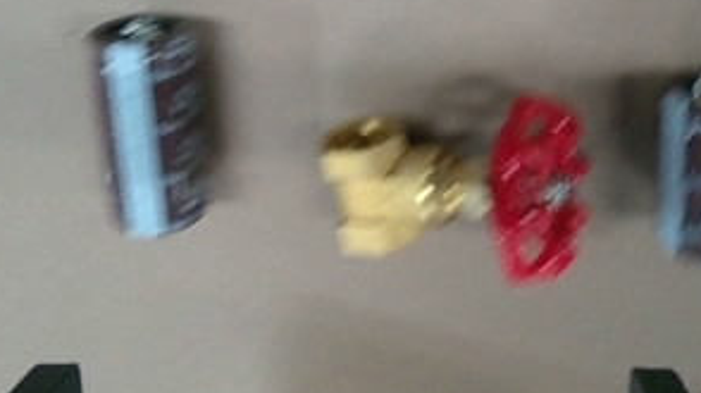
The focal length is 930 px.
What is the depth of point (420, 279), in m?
0.299
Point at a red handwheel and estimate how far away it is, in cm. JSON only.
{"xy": [540, 189], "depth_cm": 23.9}
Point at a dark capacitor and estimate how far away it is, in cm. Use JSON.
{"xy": [151, 125], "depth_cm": 26.2}
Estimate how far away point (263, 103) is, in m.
0.284
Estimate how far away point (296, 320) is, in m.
0.312
